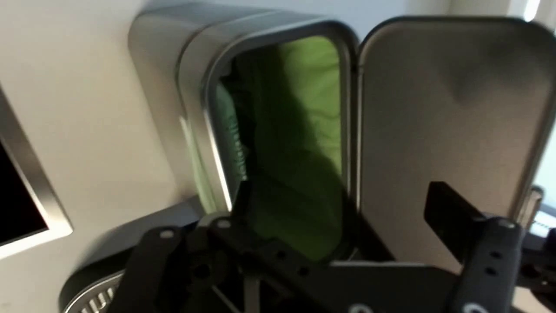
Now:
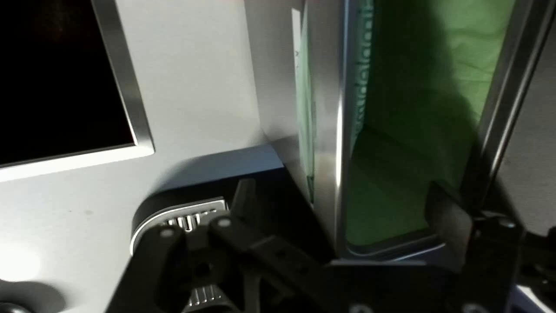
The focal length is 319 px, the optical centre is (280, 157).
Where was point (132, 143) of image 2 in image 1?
[45, 228]
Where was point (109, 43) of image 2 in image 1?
[9, 140]
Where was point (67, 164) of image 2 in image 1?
out of view
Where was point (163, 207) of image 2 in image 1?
[92, 281]
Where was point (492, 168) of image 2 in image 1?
[357, 209]
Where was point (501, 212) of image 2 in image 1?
[370, 239]
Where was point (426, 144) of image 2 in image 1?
[313, 191]
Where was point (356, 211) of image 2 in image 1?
hidden
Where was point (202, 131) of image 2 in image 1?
[120, 201]
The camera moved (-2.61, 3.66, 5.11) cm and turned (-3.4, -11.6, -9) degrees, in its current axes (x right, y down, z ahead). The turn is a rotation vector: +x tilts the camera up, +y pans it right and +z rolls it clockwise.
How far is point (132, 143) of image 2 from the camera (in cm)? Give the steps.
Match in image 1: (45, 228)
Lens distortion: small
With the camera's turn undone = (45, 228) rotated by (3.4, 11.6, 9) degrees = (128, 173)
Disparity in y = 173 − 143 = 30 px
Pixels from centre = 173 − 157 = 16 px
Depth = (focal length × move down − pixels from centre × move ahead) ÷ disparity = (319 × 3.66 − 16 × 5.11) ÷ 30 = (1167.54 − 81.76) ÷ 30 = 1085.78 ÷ 30 = 36.2 cm
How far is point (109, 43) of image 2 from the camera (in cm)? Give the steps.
Match in image 1: (9, 140)
Lens distortion: small
With the camera's turn undone = (9, 140) rotated by (3.4, 11.6, 9) degrees = (110, 92)
Disparity in y = 92 − 43 = 49 px
Pixels from centre = 92 − 157 = -65 px
Depth = (focal length × move down − pixels from centre × move ahead) ÷ disparity = (319 × 3.66 − (-65) × 5.11) ÷ 49 = (1167.54 − (-332.15)) ÷ 49 = 1499.69 ÷ 49 = 30.6 cm
